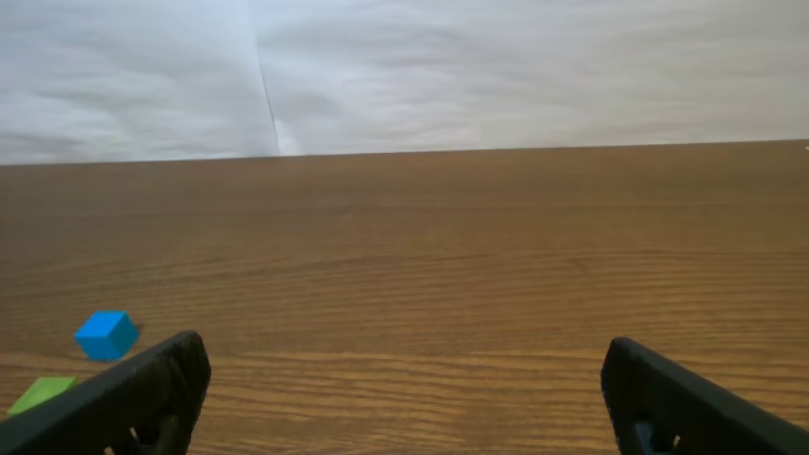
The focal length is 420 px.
### State whether the fingertips appear to the right or left of the green cube at (46, 387) in the image.
Right.

### Is the blue block at (108, 333) at a distance of at most 10 cm from the gripper's fingertips, in a straight line? Return a boolean.
False

